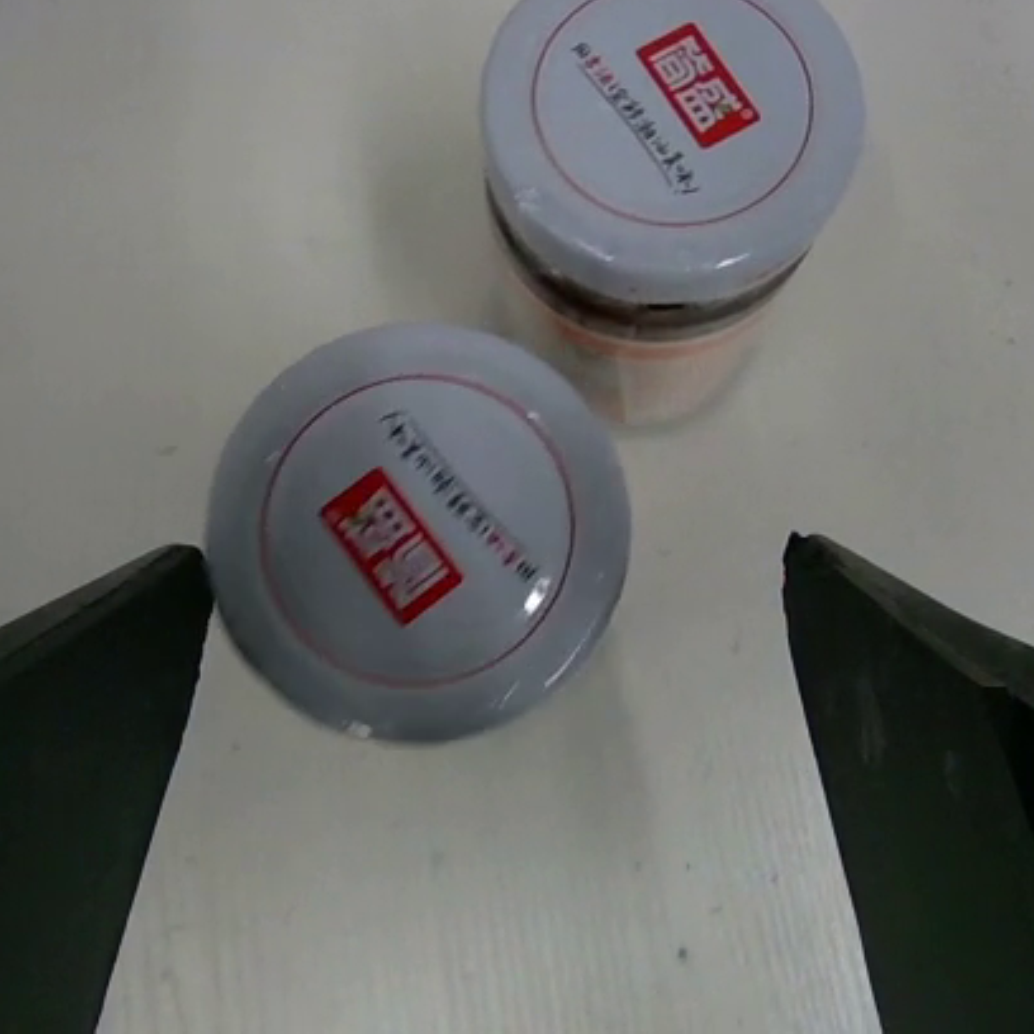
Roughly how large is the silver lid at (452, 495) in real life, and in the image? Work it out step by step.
Physical span: about 5.9 cm
Edge pixels: (269, 679), (564, 384)
Span in the image = sqrt((564 - 269)^2 + (679 - 384)^2) = 417 px
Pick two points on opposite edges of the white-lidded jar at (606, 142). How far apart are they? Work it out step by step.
Physical span: about 5.8 cm
Edge pixels: (484, 69), (802, 258)
Span in the image = sqrt((802 - 484)^2 + (258 - 69)^2) = 370 px
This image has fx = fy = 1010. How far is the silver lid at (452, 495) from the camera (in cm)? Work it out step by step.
Depth = focal length * physical span / span in the image = 1010 * 5.9 / 417 = 14.3 cm
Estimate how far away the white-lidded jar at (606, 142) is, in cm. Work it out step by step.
Depth = focal length * physical span / span in the image = 1010 * 5.8 / 370 = 15.8 cm
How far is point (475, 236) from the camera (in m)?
0.25
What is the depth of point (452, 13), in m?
0.27
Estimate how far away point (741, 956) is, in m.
0.21
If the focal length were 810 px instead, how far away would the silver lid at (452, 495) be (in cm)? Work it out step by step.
Depth = focal length * physical span / span in the image = 810 * 5.9 / 417 = 11.5 cm
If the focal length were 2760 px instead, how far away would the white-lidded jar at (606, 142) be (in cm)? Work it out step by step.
Depth = focal length * physical span / span in the image = 2760 * 5.8 / 370 = 43.3 cm
